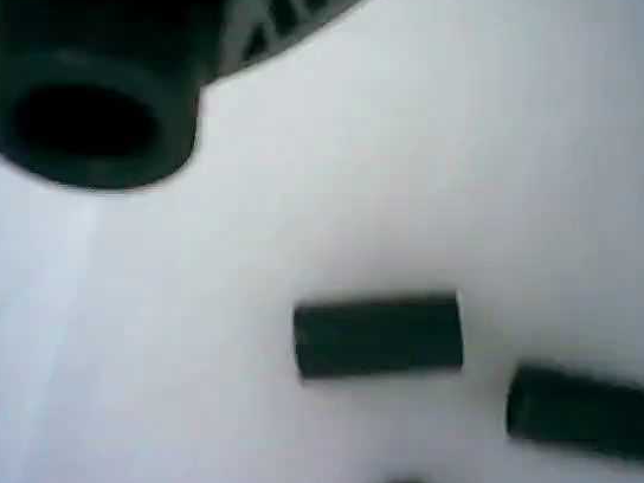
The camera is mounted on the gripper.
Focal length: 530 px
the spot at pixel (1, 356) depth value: 247 millimetres
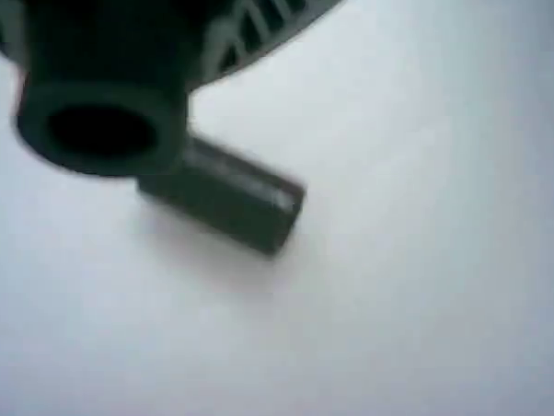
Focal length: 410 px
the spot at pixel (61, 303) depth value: 243 millimetres
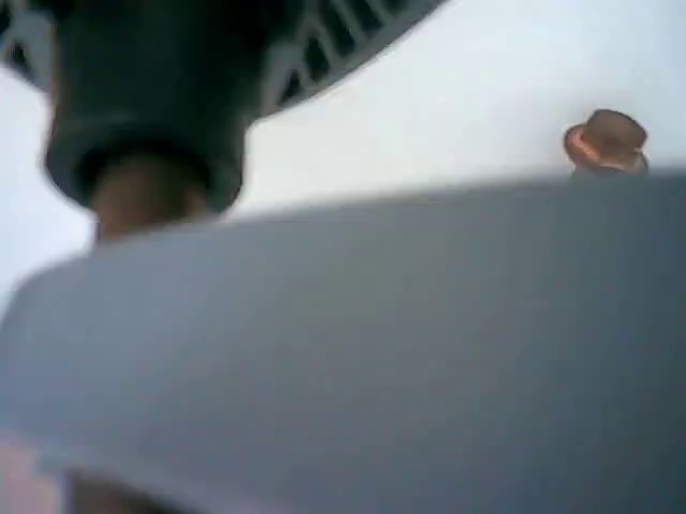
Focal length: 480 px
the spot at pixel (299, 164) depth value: 382 millimetres
